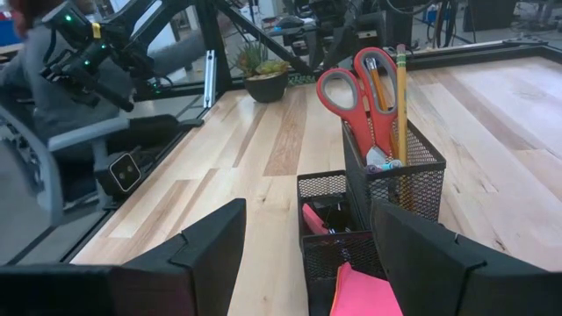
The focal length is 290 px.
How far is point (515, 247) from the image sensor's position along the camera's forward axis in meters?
0.24

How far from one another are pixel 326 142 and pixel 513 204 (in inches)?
9.44

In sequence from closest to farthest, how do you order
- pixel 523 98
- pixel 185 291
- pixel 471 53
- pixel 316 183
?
1. pixel 185 291
2. pixel 316 183
3. pixel 523 98
4. pixel 471 53

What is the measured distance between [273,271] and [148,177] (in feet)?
0.91

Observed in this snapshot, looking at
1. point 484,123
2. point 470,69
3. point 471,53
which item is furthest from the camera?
point 471,53

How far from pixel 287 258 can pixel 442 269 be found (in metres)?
0.21

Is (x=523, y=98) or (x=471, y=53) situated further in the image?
(x=471, y=53)

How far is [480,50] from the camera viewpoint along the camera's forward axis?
65.9 centimetres

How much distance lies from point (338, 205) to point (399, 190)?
0.10 metres

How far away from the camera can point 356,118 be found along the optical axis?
0.845 ft

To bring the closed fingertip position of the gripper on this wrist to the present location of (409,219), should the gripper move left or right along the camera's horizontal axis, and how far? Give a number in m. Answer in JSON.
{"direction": "right", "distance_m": 0.028}

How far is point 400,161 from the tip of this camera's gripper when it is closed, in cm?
15.0

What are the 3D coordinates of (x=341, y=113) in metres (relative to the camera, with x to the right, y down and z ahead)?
(0.054, -0.043, 0.260)

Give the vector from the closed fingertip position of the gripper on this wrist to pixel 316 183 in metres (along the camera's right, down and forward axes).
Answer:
(0.032, 0.009, 0.241)

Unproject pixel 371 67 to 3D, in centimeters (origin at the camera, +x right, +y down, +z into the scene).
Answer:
(8.3, -8.7, 26.5)

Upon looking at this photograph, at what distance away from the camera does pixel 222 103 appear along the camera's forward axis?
0.69 m

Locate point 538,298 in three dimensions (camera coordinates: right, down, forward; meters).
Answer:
(0.040, 0.021, 0.044)

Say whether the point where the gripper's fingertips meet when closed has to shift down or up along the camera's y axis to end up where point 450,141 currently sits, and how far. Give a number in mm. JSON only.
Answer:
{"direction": "up", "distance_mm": 44}

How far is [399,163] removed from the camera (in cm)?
22.2

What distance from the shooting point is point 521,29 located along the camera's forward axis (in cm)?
380.6

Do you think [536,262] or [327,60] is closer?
[536,262]

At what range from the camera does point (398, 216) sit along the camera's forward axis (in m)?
0.09

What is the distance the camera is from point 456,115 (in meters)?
0.45

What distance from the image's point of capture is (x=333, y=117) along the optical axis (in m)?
0.52

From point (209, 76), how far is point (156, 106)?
0.569 feet

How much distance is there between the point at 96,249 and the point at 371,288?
295 mm

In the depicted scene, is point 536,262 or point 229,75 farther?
point 229,75
